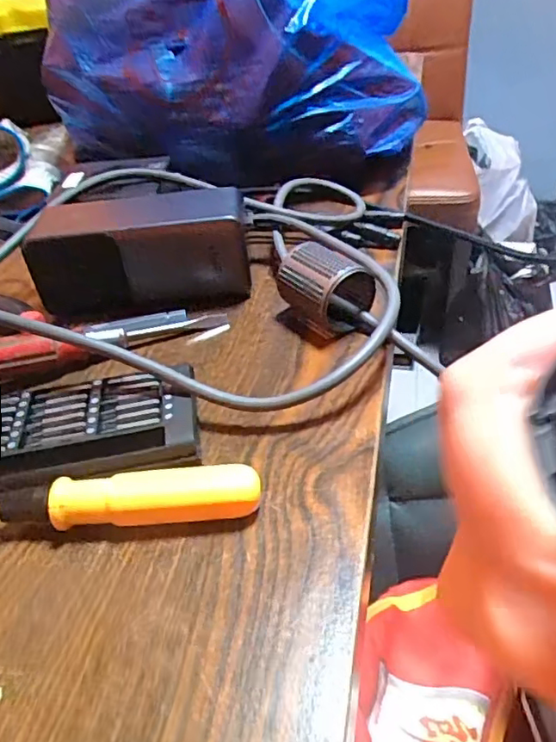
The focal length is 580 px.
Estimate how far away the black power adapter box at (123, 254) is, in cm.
35.9
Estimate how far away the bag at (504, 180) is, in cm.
157.0
